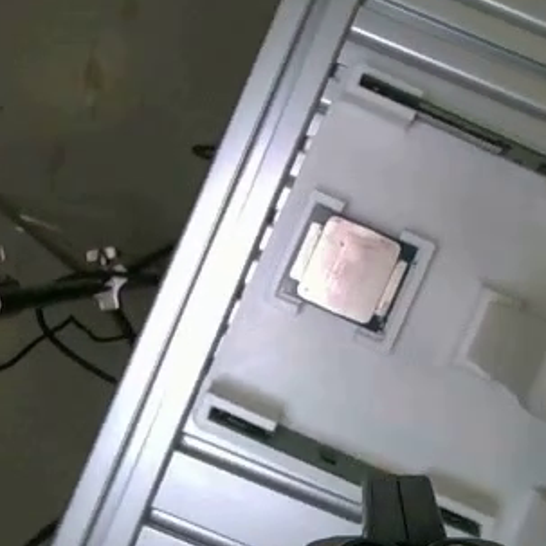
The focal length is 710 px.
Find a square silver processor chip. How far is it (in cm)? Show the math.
Pixel: (348, 267)
Endpoints: (300, 249), (398, 290)
Span in the image = √((398 − 300)² + (290 − 249)²) = 106 px
True span ≈ 5.0 cm
Distance from the camera = focal length × true span / span in the image = 710 × 5.0 / 106 = 33.5 cm
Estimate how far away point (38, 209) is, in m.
1.212
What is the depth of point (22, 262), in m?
1.204
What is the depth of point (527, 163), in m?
0.338
